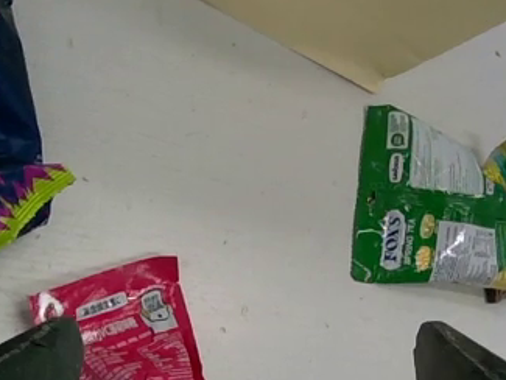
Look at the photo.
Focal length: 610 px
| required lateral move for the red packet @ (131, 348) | Left |
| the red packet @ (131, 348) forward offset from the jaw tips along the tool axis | 9.5 cm |
